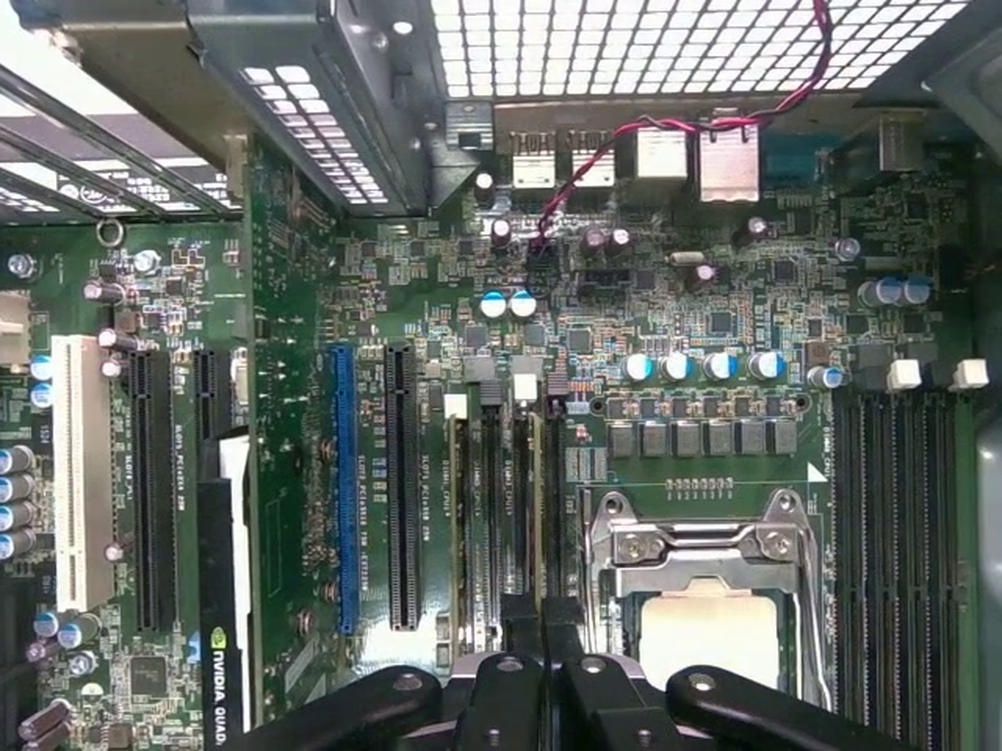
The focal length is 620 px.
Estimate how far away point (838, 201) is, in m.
0.201
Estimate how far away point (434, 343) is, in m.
0.202
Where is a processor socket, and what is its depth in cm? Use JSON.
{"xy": [705, 625], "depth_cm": 19.4}
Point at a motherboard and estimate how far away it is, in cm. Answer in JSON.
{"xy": [627, 315], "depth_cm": 20.1}
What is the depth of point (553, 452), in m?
0.200
